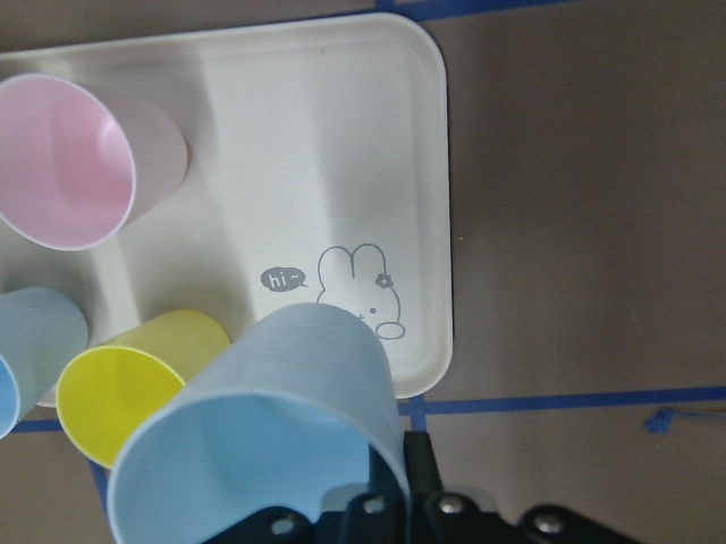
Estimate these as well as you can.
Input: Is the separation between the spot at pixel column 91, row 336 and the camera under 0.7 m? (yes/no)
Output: Yes
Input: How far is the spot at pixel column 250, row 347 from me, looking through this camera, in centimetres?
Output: About 14.9 cm from the camera.
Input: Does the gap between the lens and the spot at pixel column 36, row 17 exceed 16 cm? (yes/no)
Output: Yes
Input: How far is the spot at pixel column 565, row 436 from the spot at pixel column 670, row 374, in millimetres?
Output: Estimated: 77 mm.
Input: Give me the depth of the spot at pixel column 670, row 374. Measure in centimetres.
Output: Maybe 33.0 cm.
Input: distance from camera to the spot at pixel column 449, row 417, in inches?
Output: I'd say 13.8 in.
